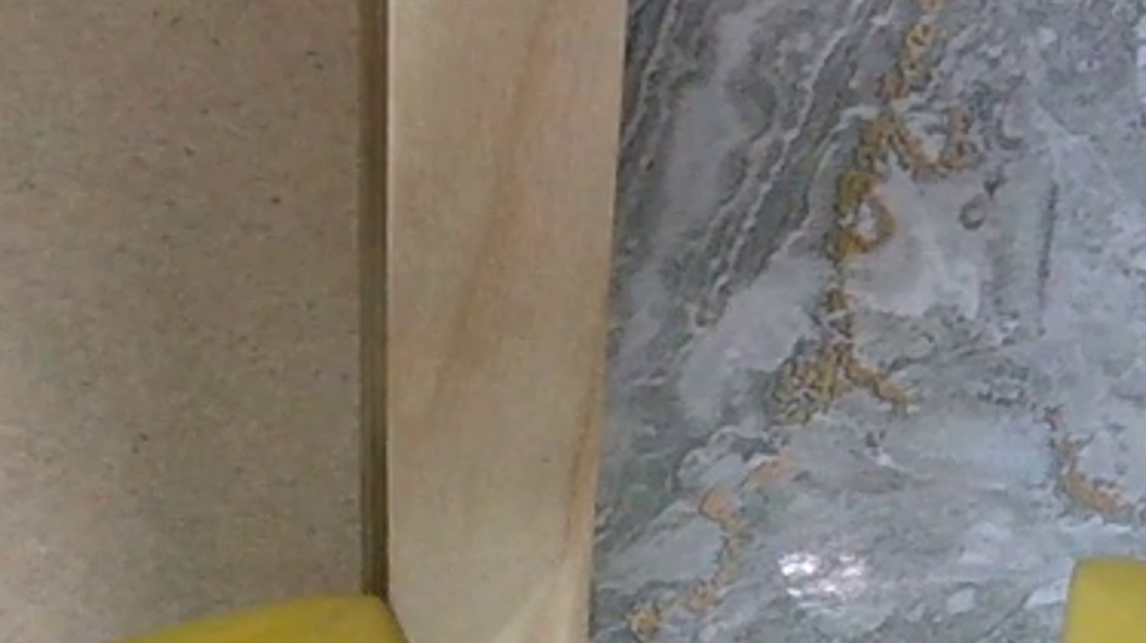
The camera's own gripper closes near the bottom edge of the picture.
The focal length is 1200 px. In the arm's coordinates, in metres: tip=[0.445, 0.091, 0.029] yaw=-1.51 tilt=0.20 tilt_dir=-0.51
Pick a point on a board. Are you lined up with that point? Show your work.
Board: pixel (26, 50)
Where the gripper would land: (696, 522)
Error right in the image: about -0.046 m
Error up in the image: about 0.046 m
Image right, in the arm's axes = (cos(yaw), sin(yaw)) = (cos(-1.51), sin(-1.51)) = (0.061, -0.998)
Image up, in the arm's axes = (-sin(yaw), cos(yaw)) = (0.998, 0.061)
Move = error right * image right + error up * image up = -0.046 * (0.061, -0.998) + 0.046 * (0.998, 0.061) = (0.043, 0.049) m
New position = tip + move = (0.445, 0.091) + (0.043, 0.049) = (0.488, 0.140) m
Length of the move = sqrt(0.043^2 + 0.049^2) = 0.065 m
Lined up (within 0.02 m)? 0.065 >= 0.02, so no
